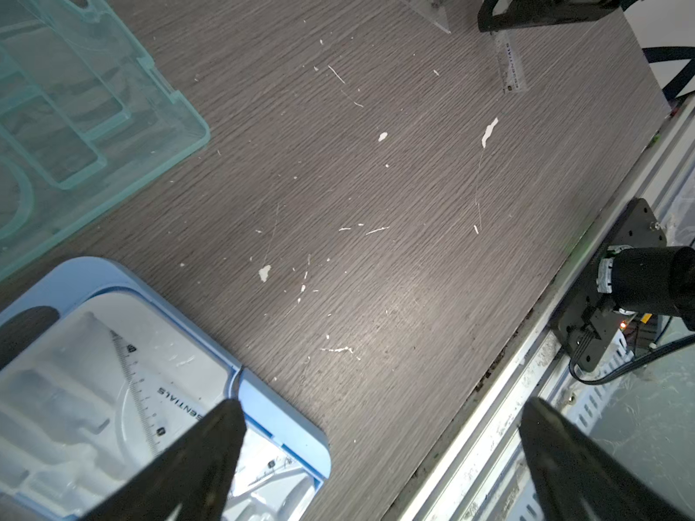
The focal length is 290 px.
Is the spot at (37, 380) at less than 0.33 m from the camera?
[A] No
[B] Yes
[B] Yes
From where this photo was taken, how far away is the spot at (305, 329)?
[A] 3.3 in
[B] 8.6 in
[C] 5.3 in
[B] 8.6 in
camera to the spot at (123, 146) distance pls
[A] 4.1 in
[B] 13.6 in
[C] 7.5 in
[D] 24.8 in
[C] 7.5 in
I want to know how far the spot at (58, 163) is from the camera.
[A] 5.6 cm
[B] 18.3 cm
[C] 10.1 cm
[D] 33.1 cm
[B] 18.3 cm
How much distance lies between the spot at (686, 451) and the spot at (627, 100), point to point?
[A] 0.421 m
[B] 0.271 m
[A] 0.421 m
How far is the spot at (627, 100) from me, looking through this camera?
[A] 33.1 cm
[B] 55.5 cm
[A] 33.1 cm
